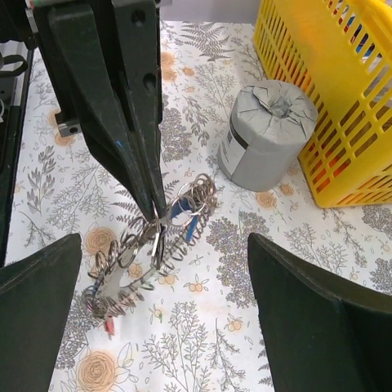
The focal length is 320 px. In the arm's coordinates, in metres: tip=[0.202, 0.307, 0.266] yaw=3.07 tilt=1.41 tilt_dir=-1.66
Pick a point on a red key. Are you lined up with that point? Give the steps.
Red key: at (107, 326)
Spot straight below the gripper: (142, 329)
Error right in the image ≈ -0.038 m
Error up in the image ≈ 0.002 m
Image right, in the arm's axes = (cos(yaw), sin(yaw)) = (cos(3.07), sin(3.07)) = (-0.997, 0.072)
Image up, in the arm's axes = (-sin(yaw), cos(yaw)) = (-0.072, -0.997)
Move = error right × image right + error up × image up = -0.038 × (-0.997, 0.072) + 0.002 × (-0.072, -0.997) = (0.038, -0.005) m
Goal = tip + move = (0.202, 0.307) + (0.038, -0.005) = (0.240, 0.302) m
Length of the move = √(0.038² + (-0.005)²) = 0.038 m
Lined up (within 0.02 m)? 0.038 ≥ 0.02, so no
